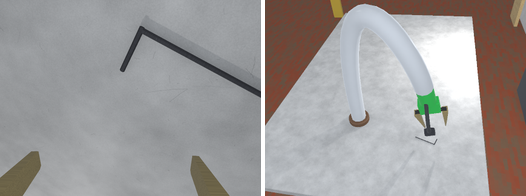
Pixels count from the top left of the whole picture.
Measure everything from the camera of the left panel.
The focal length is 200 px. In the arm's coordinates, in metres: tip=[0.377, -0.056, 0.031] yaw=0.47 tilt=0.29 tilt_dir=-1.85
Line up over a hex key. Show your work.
Hex key: at (186, 54)
Going straight down, the gripper lands at: (134, 107)
Error right in the picture ≈ 0.029 m
Error up in the picture ≈ 0.045 m
Picture right, in the arm's axes = (cos(yaw), sin(yaw)) = (cos(0.47), sin(0.47)) = (0.892, 0.453)
Picture up, in the arm's axes = (-sin(yaw), cos(yaw)) = (-0.453, 0.892)
Move = error right · picture right + error up · picture up = 0.029 · (0.892, 0.453) + 0.045 · (-0.453, 0.892) = (0.005, 0.053) m
New position = tip + move = (0.377, -0.056) + (0.005, 0.053) = (0.382, -0.003) m
Distance to move = √(0.005² + 0.053²) = 0.053 m
Lined up before moving (within 0.02 m)? 0.053 ≥ 0.02, so no
